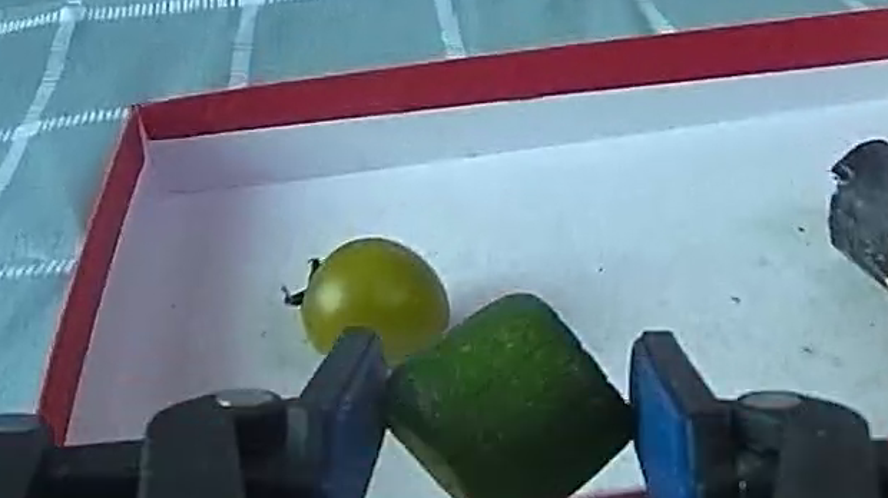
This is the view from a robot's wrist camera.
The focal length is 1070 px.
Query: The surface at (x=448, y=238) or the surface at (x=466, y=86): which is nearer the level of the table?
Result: The surface at (x=448, y=238)
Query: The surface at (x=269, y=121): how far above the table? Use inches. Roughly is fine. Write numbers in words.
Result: One inch
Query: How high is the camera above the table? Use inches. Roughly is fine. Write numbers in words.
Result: Seven inches
